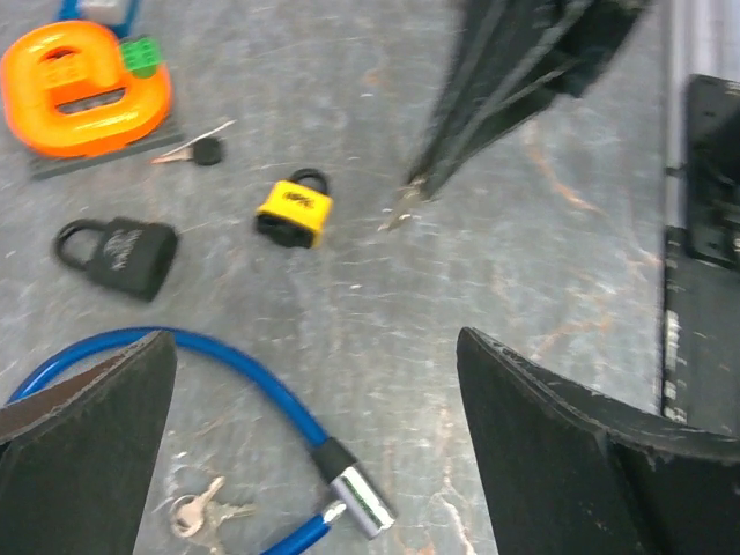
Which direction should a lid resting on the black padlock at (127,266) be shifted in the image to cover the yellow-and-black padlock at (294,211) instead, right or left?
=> right
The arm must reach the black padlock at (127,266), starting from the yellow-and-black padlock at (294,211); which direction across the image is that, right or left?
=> left
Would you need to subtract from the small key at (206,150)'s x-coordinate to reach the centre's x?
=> no
